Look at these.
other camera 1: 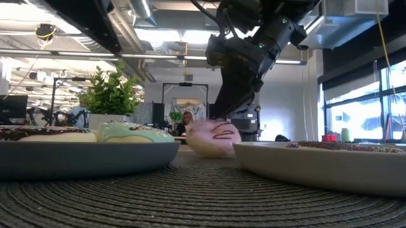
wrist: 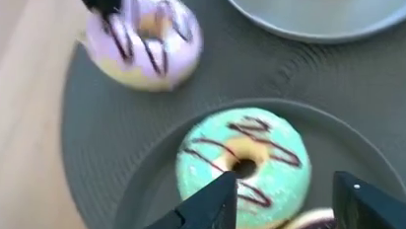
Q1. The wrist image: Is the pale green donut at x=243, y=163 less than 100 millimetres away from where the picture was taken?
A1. No

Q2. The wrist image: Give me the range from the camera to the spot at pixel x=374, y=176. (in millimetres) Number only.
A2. 200

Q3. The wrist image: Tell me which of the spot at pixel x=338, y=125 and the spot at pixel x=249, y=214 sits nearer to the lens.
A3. spot at pixel x=249, y=214

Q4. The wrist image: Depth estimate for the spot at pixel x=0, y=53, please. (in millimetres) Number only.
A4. 333

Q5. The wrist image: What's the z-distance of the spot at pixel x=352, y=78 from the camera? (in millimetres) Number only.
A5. 233

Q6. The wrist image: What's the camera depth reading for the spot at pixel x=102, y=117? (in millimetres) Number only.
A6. 275

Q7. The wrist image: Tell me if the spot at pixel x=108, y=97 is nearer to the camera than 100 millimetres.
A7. No

